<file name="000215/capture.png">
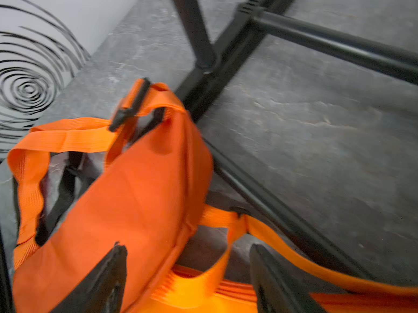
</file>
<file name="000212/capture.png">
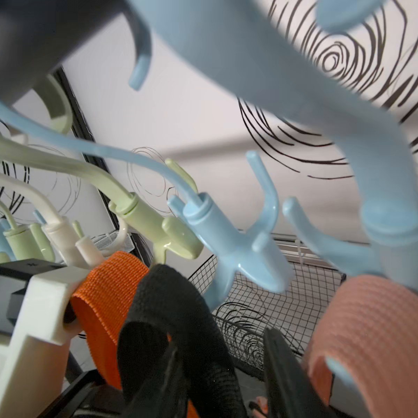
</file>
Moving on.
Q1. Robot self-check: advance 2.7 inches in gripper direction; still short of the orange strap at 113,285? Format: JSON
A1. {"value": false}

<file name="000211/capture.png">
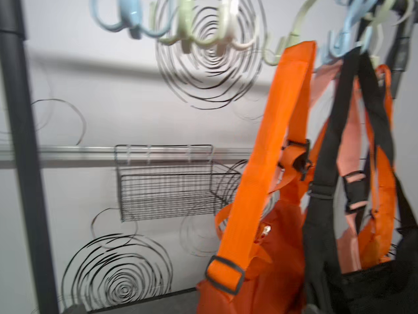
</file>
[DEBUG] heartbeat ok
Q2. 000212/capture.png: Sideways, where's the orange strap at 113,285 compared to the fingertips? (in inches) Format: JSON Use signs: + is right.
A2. {"right_in": -2.7}

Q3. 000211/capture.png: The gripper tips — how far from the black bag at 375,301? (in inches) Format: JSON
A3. {"value_in": 15.0}

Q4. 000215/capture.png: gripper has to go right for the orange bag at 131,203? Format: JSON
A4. {"value": false}

